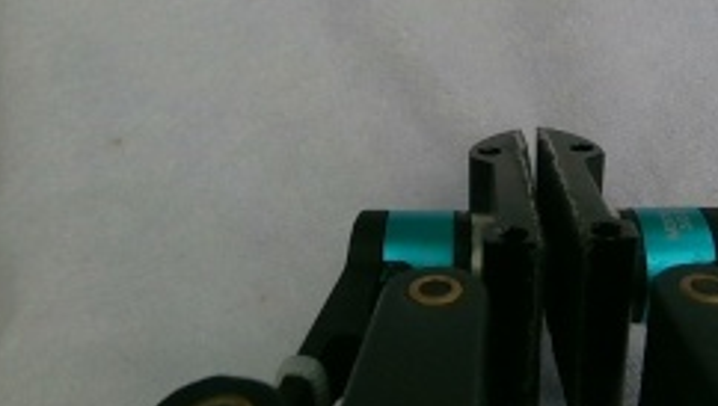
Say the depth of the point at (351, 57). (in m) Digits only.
0.170

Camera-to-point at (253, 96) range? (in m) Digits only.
0.170

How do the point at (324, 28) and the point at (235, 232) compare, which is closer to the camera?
point at (235, 232)

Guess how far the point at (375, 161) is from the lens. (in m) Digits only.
0.158

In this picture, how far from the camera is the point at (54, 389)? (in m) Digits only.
0.122

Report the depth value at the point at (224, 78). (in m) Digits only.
0.173

